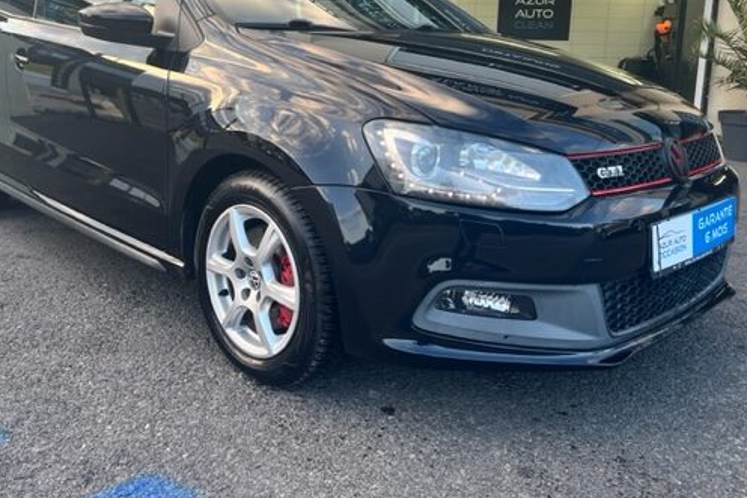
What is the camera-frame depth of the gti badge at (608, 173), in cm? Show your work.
Opposite edges: (596, 174), (623, 170)
Real size across the line of sight: about 6.5 cm
Size in pixels = sqrt((623 - 596)^2 + (174 - 170)^2) = 27 px
Focal length: about 720 px
Depth = focal length * real size / size in pixels = 720 * 6.5 / 27 = 173.3 cm
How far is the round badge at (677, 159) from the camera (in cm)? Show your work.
Opposite edges: (671, 138), (682, 180)
Real size across the line of sight: about 11.6 cm
Size in pixels = sqrt((682 - 671)^2 + (180 - 138)^2) = 43 px
Depth = focal length * real size / size in pixels = 720 * 11.6 / 43 = 194.2 cm
